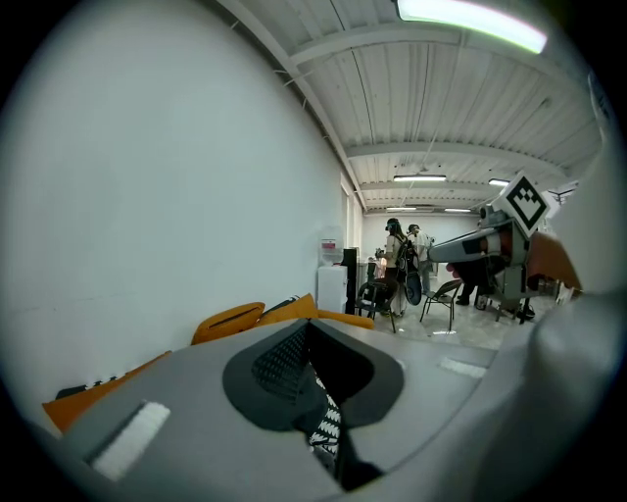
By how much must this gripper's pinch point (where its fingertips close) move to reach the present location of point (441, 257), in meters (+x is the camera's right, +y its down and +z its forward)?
(0.166, -0.043, 0.053)

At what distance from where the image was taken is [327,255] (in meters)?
1.675

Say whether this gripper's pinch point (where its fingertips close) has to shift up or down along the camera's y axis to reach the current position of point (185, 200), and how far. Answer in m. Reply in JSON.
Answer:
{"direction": "up", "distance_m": 0.263}

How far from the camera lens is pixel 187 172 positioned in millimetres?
488

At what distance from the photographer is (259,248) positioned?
3.035ft

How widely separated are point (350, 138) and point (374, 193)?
8.961 ft

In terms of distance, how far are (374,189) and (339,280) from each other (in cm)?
360.1

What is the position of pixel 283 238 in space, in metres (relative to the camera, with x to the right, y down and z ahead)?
(-0.231, -0.087, 1.166)

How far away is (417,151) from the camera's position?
77.14 inches

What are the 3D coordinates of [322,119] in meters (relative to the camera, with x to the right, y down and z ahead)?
(0.132, -1.674, 1.531)

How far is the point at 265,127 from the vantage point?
0.887 m

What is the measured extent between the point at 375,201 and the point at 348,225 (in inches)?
63.04

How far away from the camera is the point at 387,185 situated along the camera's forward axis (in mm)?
3812

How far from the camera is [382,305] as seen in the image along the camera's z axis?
1.548m

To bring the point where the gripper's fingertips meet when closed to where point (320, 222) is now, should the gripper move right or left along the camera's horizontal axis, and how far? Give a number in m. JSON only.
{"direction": "right", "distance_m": 0.099}

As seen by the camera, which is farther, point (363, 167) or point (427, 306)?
point (363, 167)

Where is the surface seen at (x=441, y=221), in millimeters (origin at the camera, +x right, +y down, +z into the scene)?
(4655, -1031, 4308)

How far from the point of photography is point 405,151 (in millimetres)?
2045

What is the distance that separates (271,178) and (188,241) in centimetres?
72.7

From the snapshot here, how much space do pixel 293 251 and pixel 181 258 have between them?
0.885 m

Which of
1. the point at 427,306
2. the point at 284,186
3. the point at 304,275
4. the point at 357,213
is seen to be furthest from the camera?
the point at 357,213

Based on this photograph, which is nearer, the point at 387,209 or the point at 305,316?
the point at 305,316

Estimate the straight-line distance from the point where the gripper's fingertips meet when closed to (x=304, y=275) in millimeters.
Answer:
1386

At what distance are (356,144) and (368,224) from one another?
10.187ft

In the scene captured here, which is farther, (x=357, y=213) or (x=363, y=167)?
(x=357, y=213)

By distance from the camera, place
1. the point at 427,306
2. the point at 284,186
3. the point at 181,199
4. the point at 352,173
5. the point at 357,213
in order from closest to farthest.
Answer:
the point at 181,199, the point at 284,186, the point at 427,306, the point at 352,173, the point at 357,213

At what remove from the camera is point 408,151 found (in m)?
2.024
